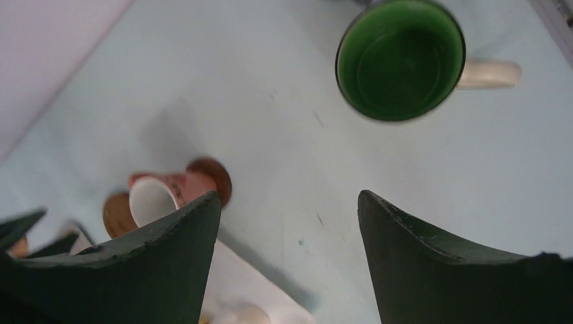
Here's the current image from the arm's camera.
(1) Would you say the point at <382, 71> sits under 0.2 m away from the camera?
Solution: No.
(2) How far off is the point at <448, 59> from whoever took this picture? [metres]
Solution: About 0.26 m.
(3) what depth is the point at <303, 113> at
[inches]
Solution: About 15 in.
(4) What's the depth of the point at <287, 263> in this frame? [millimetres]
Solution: About 441 mm.
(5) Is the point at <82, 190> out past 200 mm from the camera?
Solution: Yes.
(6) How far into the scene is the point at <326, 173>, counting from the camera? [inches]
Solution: About 16 in.
